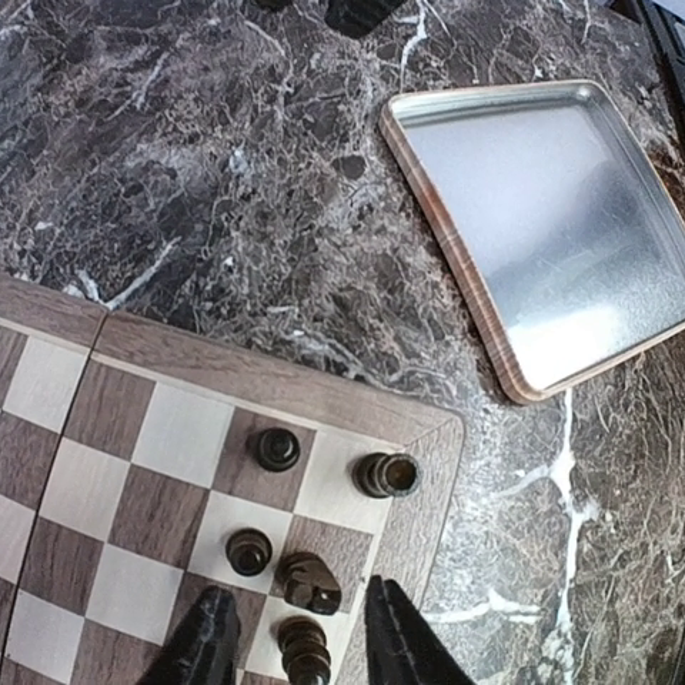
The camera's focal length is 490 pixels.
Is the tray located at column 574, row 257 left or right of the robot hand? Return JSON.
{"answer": "right"}

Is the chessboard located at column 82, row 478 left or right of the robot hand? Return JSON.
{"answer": "left"}

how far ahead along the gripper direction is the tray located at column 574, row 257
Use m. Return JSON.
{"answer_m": 0.163}

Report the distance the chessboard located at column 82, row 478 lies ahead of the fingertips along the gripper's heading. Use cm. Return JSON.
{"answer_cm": 6.4}

